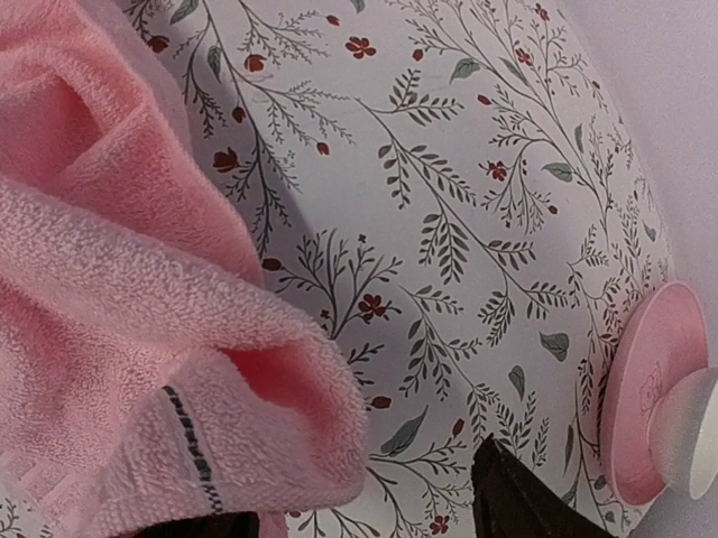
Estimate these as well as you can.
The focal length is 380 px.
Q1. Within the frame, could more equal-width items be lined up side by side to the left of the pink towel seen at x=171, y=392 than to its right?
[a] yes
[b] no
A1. [b] no

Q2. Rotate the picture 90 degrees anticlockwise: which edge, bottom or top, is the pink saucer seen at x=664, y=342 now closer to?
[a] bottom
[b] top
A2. [b] top

